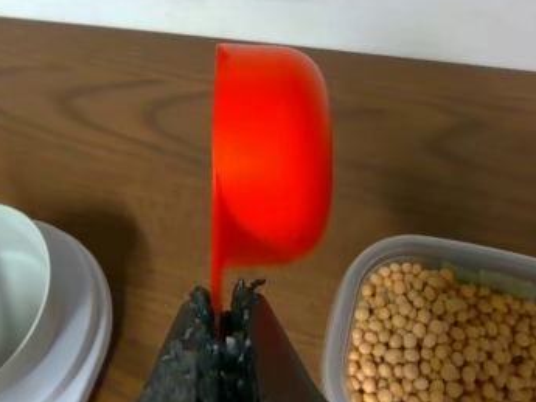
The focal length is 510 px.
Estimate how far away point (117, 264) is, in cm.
37.3
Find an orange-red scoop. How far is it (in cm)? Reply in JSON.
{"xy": [271, 135], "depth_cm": 9.6}
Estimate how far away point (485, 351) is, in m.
0.25
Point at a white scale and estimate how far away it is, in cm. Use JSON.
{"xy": [56, 385], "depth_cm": 29.2}
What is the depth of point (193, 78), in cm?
47.6
